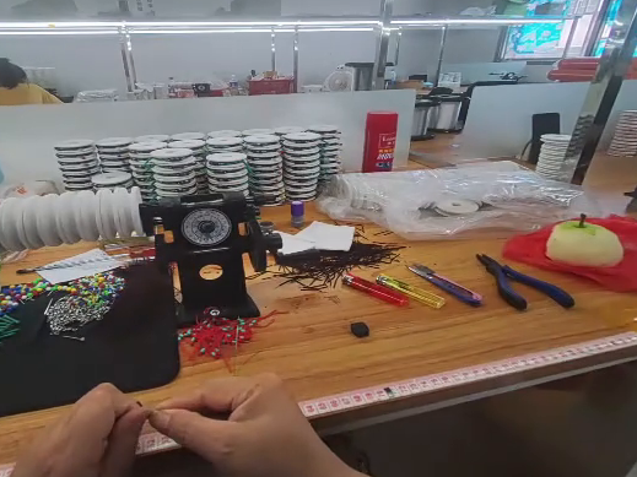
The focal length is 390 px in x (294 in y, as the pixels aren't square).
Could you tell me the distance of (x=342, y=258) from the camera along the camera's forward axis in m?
0.574

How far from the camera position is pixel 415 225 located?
0.606 meters

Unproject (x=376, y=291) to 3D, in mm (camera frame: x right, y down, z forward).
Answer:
(63, 76, 503)

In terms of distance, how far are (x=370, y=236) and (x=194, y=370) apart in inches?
14.40

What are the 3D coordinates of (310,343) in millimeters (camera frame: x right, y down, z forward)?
(-12, 130, 421)

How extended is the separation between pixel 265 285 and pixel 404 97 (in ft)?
2.134

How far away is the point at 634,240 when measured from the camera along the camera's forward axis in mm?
607

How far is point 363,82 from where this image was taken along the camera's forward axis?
48.79 inches

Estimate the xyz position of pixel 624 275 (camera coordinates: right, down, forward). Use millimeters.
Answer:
(359, 48, 555)

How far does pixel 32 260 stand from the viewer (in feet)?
1.713

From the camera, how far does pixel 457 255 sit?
596 mm

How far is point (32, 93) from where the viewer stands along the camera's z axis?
1.730 meters

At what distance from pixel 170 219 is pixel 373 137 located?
0.578 metres

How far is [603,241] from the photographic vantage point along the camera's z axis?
1.821 feet

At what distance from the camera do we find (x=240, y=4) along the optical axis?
230.6cm
